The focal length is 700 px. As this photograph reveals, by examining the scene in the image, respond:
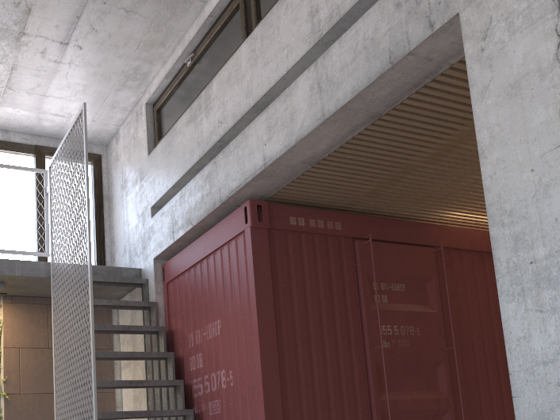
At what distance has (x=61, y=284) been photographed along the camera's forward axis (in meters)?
6.45

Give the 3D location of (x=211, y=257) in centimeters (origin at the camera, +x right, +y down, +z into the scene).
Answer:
(-61, 43, 625)

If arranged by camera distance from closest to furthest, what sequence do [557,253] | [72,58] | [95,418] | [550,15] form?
[557,253] → [550,15] → [95,418] → [72,58]

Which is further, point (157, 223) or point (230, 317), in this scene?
point (157, 223)

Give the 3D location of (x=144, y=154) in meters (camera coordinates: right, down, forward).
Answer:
(-1.46, -0.59, 7.67)

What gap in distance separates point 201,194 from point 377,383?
2255 millimetres

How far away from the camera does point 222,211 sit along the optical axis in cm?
607

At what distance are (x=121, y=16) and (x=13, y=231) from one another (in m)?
2.85

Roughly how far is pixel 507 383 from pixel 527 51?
13.6 feet

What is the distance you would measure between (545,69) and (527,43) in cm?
18

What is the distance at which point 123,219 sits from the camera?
8126 mm

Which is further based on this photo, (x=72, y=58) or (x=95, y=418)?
(x=72, y=58)

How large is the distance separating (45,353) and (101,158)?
262 cm

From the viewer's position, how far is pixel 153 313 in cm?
705

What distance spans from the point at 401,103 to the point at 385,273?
199cm

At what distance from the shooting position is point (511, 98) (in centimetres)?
338

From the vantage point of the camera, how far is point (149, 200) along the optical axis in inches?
292

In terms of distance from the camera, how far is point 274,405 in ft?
17.0

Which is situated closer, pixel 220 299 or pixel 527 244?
pixel 527 244

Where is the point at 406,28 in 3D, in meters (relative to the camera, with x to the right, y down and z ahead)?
(0.69, -0.97, 4.10)

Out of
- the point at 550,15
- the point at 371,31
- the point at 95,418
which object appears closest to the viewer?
the point at 550,15

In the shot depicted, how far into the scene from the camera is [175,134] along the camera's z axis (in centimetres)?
694

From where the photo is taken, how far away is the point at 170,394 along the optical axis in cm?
647
